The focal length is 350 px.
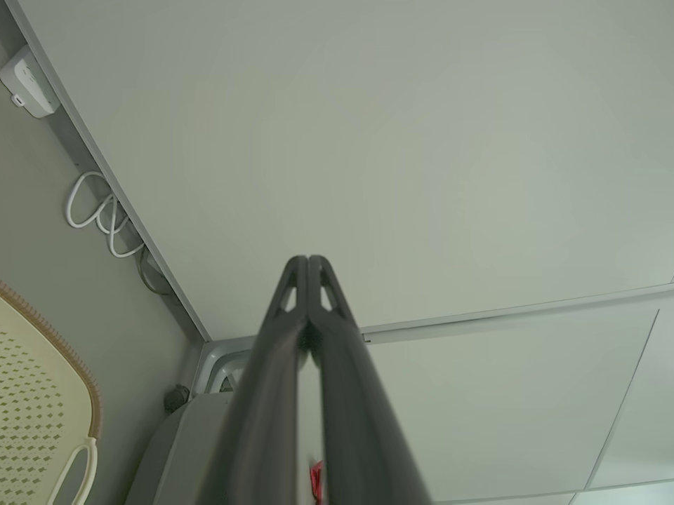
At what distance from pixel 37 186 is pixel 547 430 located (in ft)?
5.04

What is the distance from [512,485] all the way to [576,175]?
4.468 ft

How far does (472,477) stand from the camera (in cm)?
138.0

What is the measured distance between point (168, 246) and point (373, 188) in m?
0.46

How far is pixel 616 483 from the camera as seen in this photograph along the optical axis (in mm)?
1439

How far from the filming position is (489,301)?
0.85 metres

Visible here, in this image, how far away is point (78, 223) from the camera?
0.61 metres

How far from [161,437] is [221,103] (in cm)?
64.5

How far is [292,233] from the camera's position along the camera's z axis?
719 millimetres

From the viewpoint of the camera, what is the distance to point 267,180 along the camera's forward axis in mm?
646

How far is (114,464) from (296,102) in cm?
74.1

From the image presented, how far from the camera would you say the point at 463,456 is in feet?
4.20

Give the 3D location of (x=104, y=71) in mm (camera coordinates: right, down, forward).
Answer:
(-381, -298, 519)

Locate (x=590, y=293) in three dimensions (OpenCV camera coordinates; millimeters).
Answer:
(599, 97, 833)

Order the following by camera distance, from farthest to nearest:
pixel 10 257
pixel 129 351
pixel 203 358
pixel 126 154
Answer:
pixel 203 358, pixel 129 351, pixel 126 154, pixel 10 257

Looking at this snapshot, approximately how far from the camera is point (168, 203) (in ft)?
2.21

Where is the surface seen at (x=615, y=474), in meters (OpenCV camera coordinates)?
(1.111, 0.888, 1.386)

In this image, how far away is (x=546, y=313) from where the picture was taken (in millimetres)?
859

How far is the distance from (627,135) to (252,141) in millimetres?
665

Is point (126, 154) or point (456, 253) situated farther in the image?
point (456, 253)

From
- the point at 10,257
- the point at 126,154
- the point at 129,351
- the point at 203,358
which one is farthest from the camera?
the point at 203,358

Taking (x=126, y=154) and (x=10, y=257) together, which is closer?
(x=10, y=257)
